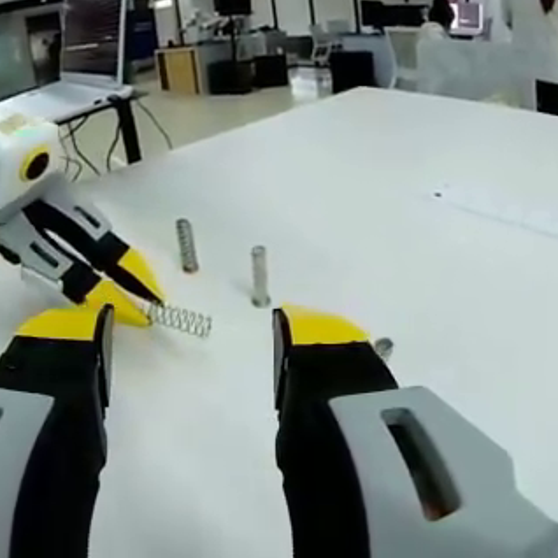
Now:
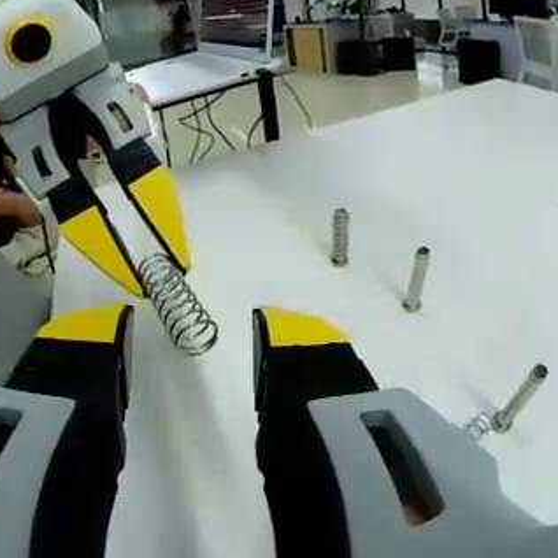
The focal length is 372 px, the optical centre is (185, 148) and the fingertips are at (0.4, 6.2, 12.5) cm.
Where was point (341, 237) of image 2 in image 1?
[186, 246]
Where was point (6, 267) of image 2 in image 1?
out of view
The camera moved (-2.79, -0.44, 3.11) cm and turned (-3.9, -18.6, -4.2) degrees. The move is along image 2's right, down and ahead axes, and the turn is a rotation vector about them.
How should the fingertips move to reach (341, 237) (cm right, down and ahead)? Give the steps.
In image 1: (186, 246)
Lens distortion: too large to triangulate
Depth by eye ≈ 30.7 cm
Right of the camera ≈ 14.0 cm
Down from the camera ≈ 8.0 cm
From the fingertips = (right, down, depth) - fingertips = (14.0, 8.0, 30.7) - (0.4, 6.2, 12.5) = (13.6, 1.8, 18.2) cm
Between the fingers? no
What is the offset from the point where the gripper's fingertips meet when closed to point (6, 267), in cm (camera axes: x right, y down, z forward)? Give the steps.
In image 1: out of view, so can't triangulate
Depth by eye ≈ 32.0 cm
Right of the camera ≈ -17.5 cm
Down from the camera ≈ 11.6 cm
From the fingertips = (right, down, depth) - fingertips = (-17.5, 11.6, 32.0) - (0.4, 6.2, 12.5) = (-17.9, 5.4, 19.5) cm
Between the fingers? no
